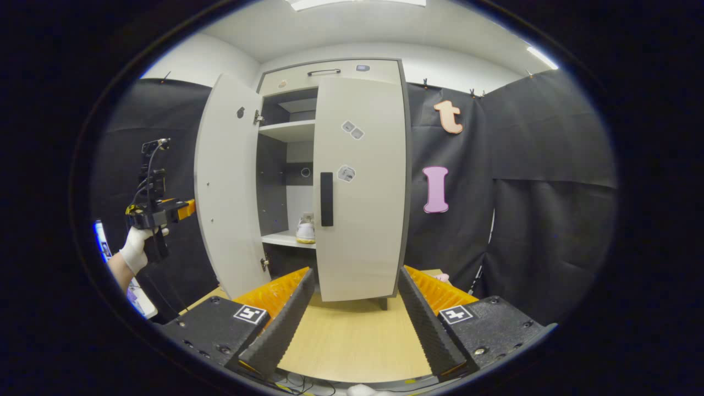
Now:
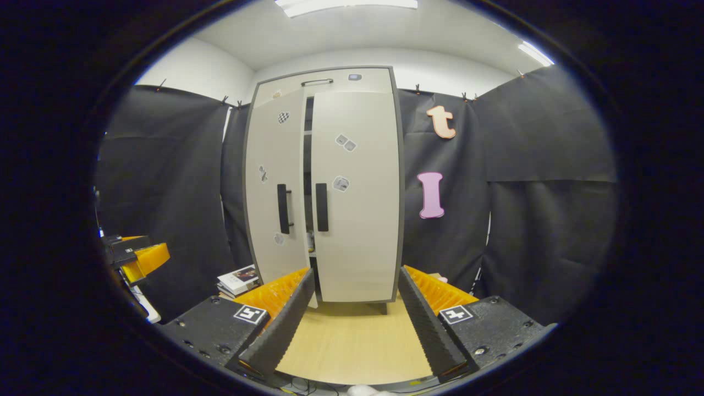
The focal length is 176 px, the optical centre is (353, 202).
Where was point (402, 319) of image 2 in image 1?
[403, 315]
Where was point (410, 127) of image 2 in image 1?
[417, 120]
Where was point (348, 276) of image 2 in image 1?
[350, 269]
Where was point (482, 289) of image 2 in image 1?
[482, 288]
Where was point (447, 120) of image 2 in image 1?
[455, 115]
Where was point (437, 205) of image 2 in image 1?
[441, 200]
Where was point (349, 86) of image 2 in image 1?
[357, 76]
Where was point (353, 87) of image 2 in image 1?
[361, 77]
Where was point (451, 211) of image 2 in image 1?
[455, 207]
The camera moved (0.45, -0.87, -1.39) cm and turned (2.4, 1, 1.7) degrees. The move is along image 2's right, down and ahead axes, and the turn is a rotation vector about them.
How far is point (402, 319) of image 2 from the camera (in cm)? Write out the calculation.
In image 1: (403, 315)
Lens distortion: too large to triangulate
Estimated depth ~ 52.3 cm
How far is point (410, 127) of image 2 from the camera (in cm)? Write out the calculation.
In image 1: (417, 120)
Lens distortion: too large to triangulate
Estimated depth ~ 103.6 cm
